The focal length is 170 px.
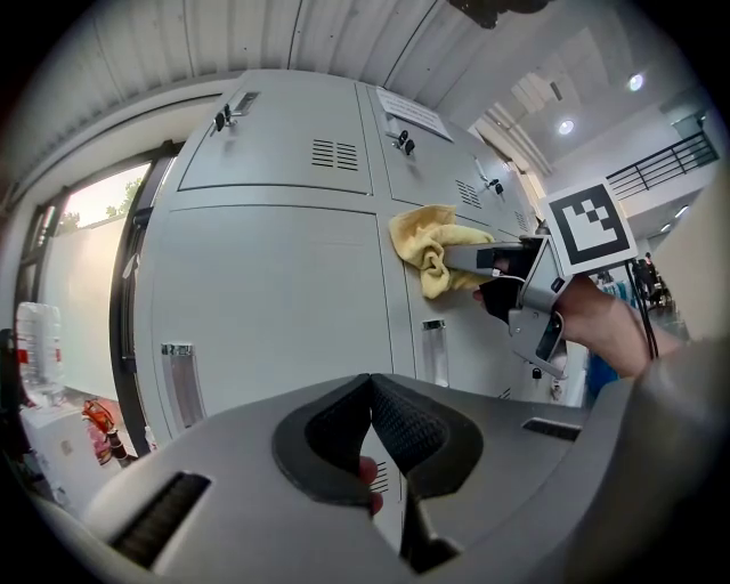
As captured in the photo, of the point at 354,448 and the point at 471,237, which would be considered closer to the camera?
the point at 354,448

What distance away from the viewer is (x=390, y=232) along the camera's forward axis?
0.213 metres

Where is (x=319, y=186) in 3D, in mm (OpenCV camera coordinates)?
(-58, -132, 194)

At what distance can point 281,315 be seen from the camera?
156mm

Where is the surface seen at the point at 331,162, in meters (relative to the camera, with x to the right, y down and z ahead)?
(-0.049, -0.181, 0.207)

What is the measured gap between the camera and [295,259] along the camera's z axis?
0.558 ft

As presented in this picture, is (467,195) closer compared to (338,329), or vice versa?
(338,329)

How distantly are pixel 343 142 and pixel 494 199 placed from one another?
1.335 feet

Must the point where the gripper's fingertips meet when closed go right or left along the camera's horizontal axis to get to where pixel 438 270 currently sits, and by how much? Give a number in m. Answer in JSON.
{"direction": "right", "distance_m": 0.081}

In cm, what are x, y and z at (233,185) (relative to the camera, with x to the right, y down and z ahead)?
(-15.8, -12.6, 15.5)

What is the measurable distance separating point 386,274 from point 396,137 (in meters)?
0.292

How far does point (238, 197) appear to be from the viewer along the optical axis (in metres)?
0.156

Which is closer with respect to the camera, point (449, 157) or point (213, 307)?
point (213, 307)

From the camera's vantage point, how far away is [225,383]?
0.125 meters

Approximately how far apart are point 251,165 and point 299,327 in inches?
8.33

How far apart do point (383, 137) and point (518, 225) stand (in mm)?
459

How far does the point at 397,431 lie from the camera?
0.075 m

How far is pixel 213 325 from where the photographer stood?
0.131 m

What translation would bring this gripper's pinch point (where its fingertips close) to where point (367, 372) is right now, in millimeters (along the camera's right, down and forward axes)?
(-6, 35, 66)

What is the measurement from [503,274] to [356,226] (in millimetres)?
169

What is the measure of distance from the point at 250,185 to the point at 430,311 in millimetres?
276

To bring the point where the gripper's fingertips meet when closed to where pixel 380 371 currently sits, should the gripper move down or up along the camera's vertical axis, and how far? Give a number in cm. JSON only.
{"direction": "down", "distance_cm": 3.6}

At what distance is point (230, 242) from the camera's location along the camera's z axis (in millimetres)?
148

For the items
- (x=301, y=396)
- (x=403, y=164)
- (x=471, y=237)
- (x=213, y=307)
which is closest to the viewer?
(x=301, y=396)

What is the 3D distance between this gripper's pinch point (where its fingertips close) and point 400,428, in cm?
4.1

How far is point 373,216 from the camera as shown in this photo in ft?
0.700

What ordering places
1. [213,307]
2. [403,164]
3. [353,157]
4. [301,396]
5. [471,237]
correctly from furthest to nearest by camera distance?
[403,164], [353,157], [471,237], [213,307], [301,396]
